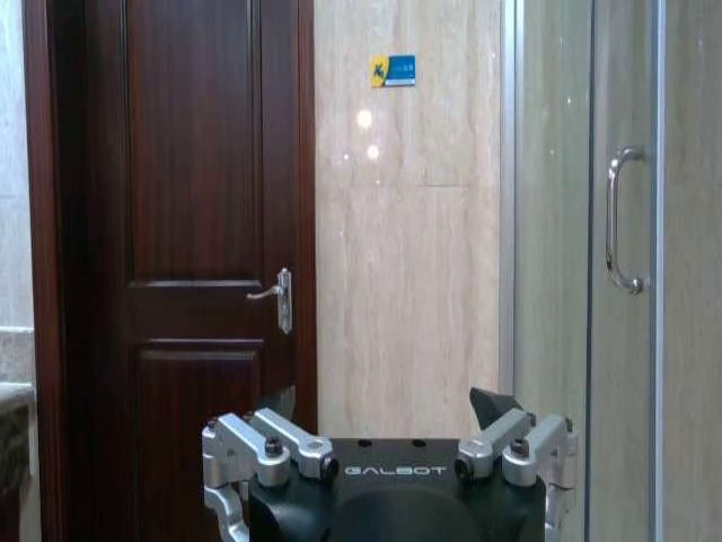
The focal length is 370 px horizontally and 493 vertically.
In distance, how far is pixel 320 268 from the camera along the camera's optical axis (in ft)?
3.28

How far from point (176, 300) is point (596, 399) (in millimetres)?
1112

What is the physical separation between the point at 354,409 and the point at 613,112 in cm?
76.5

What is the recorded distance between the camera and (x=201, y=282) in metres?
1.13

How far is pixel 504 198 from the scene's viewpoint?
963mm

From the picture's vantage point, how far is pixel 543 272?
0.81 meters

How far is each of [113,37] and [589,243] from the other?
4.474 ft

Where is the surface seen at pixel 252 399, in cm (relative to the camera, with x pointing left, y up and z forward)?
(35.2, -28.3, 113.1)

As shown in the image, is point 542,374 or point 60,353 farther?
point 60,353

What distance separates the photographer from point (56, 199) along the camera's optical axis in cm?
104.2

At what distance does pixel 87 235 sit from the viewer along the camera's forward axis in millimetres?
1139

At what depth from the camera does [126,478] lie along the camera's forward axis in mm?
1169

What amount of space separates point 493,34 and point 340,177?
1.635 feet

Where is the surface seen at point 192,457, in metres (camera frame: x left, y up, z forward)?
(0.551, -0.431, 1.158)

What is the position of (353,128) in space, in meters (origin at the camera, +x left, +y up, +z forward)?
(0.033, 0.299, 0.985)

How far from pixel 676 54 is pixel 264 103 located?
95.9cm

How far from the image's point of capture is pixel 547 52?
802 mm

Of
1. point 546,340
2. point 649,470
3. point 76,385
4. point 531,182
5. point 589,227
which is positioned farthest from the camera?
point 76,385

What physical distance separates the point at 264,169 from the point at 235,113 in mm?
157

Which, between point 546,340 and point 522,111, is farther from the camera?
point 522,111

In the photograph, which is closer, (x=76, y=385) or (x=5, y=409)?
(x=5, y=409)

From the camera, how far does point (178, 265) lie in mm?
1138

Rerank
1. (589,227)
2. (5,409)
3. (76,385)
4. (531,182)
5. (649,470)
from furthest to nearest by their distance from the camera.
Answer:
(76,385)
(5,409)
(531,182)
(589,227)
(649,470)
